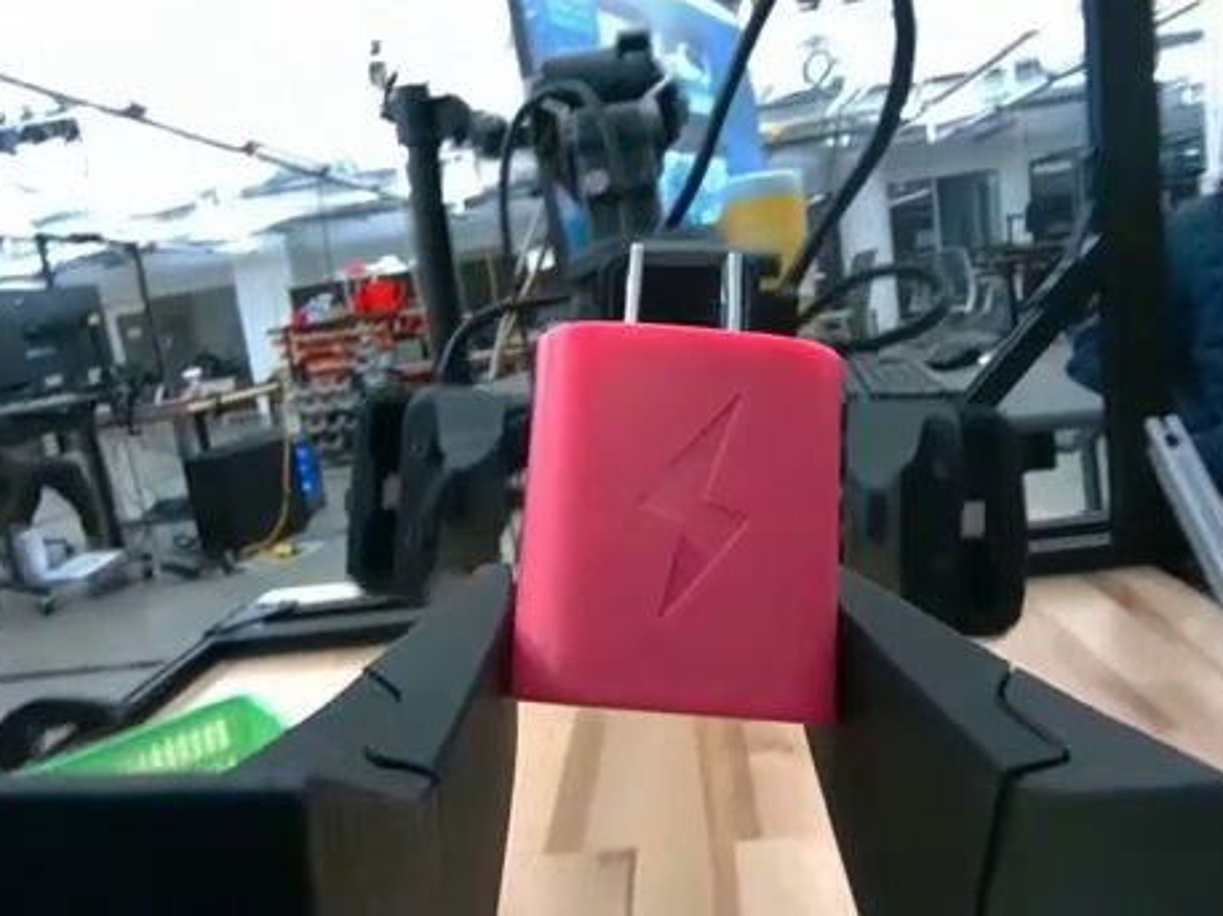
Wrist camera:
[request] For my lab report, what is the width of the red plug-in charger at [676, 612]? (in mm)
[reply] That'd be about 29 mm.
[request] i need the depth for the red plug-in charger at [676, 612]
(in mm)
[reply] Approximately 79 mm.
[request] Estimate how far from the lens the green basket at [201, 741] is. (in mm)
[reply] Looks like 470 mm.
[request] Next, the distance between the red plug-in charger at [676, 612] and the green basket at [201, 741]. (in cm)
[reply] Approximately 47.2 cm.
